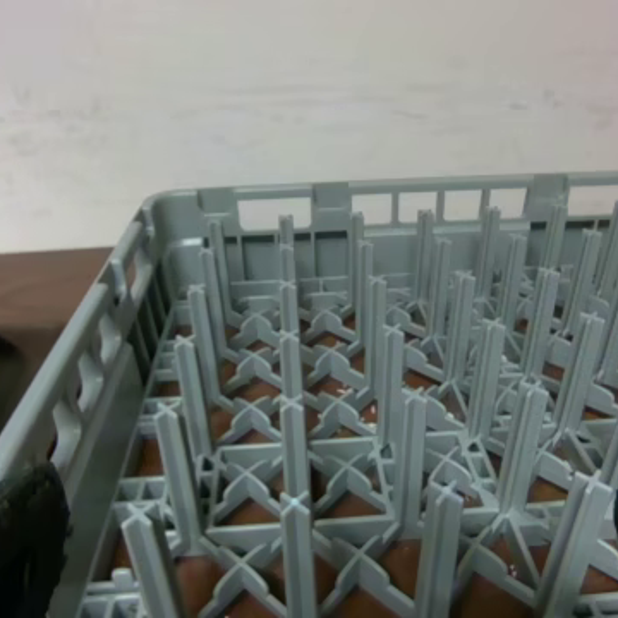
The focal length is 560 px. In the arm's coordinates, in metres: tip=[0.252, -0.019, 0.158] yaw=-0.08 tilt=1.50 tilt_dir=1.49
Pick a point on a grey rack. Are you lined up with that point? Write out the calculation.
Grey rack: pixel (344, 400)
Spot straight below the gripper: below the image
Gap right in the image: about 0.001 m
Gap up in the image: about 0.210 m
Image right, in the arm's axes = (cos(yaw), sin(yaw)) = (cos(-0.08), sin(-0.08)) = (0.997, -0.080)
Image up, in the arm's axes = (-sin(yaw), cos(yaw)) = (0.080, 0.997)
Move = gap right * image right + gap up * image up = 0.001 * (0.997, -0.080) + 0.210 * (0.080, 0.997) = (0.018, 0.209) m
Target = tip + move = (0.252, -0.019) + (0.018, 0.209) = (0.270, 0.190) m
Length of the move = sqrt(0.018^2 + 0.209^2) = 0.210 m
Lined up (within 0.02 m)? 0.210 >= 0.02, so no
